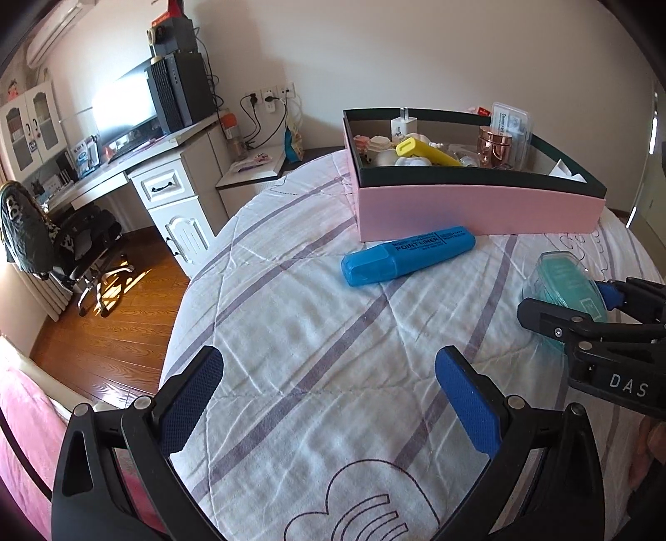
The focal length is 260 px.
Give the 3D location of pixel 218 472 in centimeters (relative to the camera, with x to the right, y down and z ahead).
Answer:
(-5.2, 9.4, 8.6)

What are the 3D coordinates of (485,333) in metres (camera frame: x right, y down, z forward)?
(0.091, 0.034, 0.123)

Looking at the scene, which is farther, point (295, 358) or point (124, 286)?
point (124, 286)

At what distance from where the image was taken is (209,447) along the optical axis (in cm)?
9.5

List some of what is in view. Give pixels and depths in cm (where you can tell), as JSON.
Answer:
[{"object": "blue highlighter", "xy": [408, 254], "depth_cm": 15.7}, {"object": "office chair", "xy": [83, 245]}, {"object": "pink box", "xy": [479, 212], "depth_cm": 16.9}, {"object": "white desk", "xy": [175, 183], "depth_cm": 83.2}]

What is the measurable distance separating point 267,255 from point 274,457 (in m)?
0.138

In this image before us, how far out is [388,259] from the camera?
0.154 metres

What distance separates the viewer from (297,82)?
39.76 inches

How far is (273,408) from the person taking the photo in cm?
11.0

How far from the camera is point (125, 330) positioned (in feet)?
3.486

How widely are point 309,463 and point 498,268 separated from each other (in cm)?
17.2

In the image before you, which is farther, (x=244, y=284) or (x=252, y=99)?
(x=252, y=99)

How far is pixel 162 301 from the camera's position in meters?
1.175

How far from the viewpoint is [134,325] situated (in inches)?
42.58

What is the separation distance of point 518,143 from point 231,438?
416mm

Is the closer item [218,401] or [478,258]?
[218,401]

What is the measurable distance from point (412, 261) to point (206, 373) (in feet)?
0.433

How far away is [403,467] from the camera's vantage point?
0.271 feet
